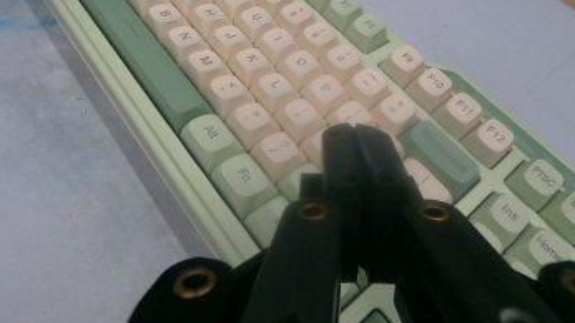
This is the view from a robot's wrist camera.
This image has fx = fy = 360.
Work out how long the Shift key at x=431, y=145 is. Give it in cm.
About 3.5 centimetres
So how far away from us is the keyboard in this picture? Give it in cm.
About 17.1 centimetres
